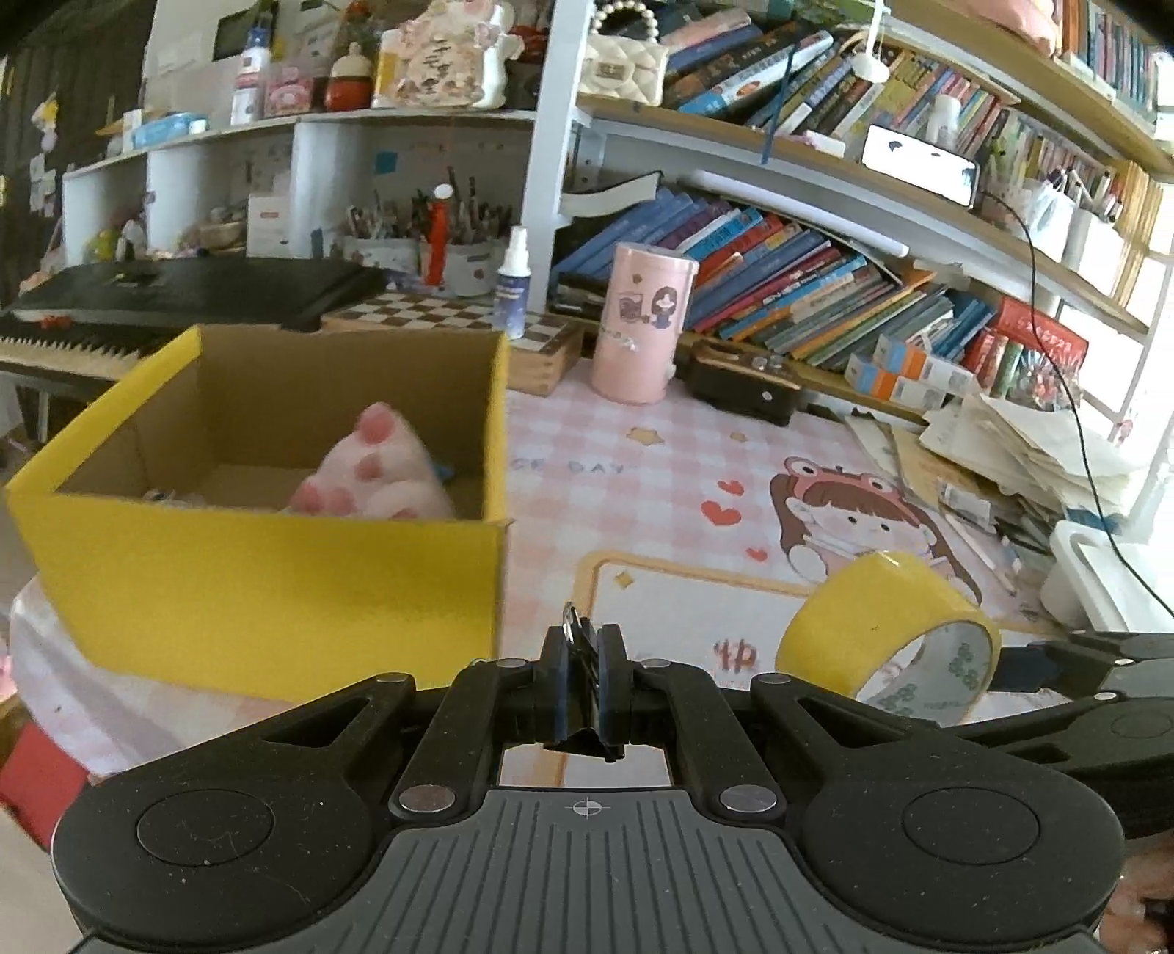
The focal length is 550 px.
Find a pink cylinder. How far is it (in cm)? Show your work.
Pixel: (642, 323)
Edge pixels: (602, 317), (680, 335)
Size in the image = √((680 - 602)² + (335 - 317)²) = 80 px
True size ≈ 8.0 cm
Depth = focal length · true size / size in the image = 550 · 8.0 / 80 = 55.0 cm
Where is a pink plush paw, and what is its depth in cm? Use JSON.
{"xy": [374, 478], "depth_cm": 27.2}
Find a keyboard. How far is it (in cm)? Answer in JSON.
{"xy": [147, 293], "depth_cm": 58.9}
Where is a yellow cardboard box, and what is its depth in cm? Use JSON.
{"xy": [279, 587], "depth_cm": 17.7}
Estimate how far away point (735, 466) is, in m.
0.492
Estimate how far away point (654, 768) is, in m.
0.234
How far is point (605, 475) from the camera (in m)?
0.437
